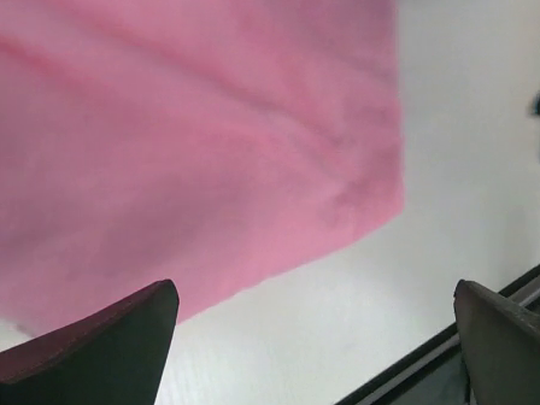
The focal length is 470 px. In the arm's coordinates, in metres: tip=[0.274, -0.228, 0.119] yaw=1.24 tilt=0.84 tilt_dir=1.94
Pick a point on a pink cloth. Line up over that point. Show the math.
Pink cloth: pixel (159, 109)
Going straight down, the gripper lands at: (155, 212)
Gap right in the picture ≈ 0.009 m
Gap up in the picture ≈ 0.048 m
Picture right, in the arm's axes = (cos(yaw), sin(yaw)) = (cos(1.24), sin(1.24)) = (0.325, 0.946)
Picture up, in the arm's axes = (-sin(yaw), cos(yaw)) = (-0.946, 0.325)
Move = gap right · picture right + gap up · picture up = 0.009 · (0.325, 0.946) + 0.048 · (-0.946, 0.325) = (-0.042, 0.024) m
Target = tip + move = (0.274, -0.228) + (-0.042, 0.024) = (0.232, -0.204) m
Length of the move = √((-0.042)² + 0.024²) = 0.048 m
Lined up before moving (within 0.02 m)? 0.048 ≥ 0.02, so no
